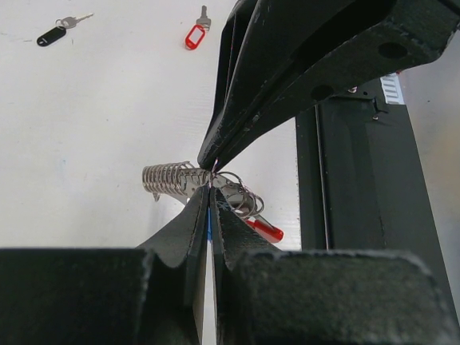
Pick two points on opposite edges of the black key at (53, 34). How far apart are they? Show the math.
True size ≈ 4.8 cm
Edge pixels: (38, 44), (65, 28)
Size in the image = sqrt((65 - 38)^2 + (44 - 28)^2) = 31 px
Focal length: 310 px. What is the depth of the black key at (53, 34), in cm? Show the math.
Distance = focal length * true size / size in the image = 310 * 4.8 / 31 = 48.0 cm
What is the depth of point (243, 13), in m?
0.149
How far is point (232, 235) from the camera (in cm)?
8.8
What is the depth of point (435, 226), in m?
0.379
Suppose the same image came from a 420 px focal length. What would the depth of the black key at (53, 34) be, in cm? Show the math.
Distance = focal length * true size / size in the image = 420 * 4.8 / 31 = 65.0 cm
